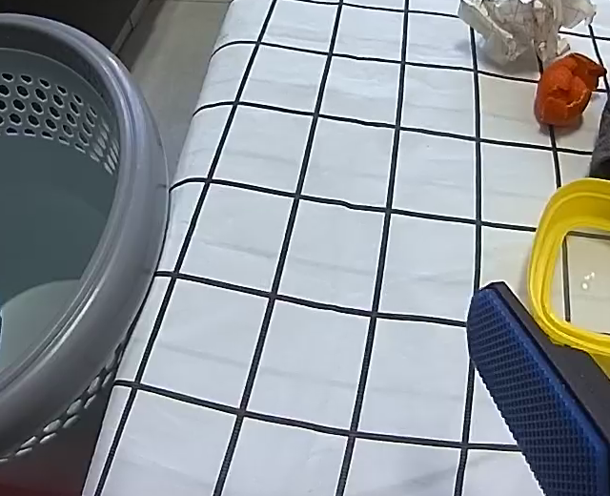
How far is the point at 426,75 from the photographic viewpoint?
0.285 m

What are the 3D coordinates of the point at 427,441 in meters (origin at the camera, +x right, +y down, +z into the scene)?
(0.043, 0.068, 0.193)

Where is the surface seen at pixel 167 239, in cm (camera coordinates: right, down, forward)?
(-5.6, -0.3, 23.5)

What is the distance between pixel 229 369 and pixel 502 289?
0.388 feet

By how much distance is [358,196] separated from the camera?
9.69 inches

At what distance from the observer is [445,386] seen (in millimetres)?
203

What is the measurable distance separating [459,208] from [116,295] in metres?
0.143

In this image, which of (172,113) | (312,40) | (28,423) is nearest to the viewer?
(28,423)

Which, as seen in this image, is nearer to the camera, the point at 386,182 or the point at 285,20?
the point at 386,182

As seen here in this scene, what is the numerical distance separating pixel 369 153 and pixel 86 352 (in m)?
0.147

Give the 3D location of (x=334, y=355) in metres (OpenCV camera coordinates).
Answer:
(0.011, 0.039, 0.211)

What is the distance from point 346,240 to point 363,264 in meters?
0.013

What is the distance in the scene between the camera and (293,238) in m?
0.235

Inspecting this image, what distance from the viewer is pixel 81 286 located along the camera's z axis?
196mm

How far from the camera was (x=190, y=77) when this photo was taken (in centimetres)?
90.1

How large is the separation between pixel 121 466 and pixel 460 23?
28.1cm

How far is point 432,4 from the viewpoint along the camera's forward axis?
31.9 centimetres

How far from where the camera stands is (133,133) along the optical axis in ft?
0.769

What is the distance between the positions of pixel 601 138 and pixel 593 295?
0.233ft

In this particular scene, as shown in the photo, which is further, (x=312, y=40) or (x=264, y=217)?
(x=312, y=40)

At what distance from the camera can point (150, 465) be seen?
0.612 ft

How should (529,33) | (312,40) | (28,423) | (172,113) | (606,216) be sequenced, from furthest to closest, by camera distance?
(172,113) → (312,40) → (529,33) → (606,216) → (28,423)
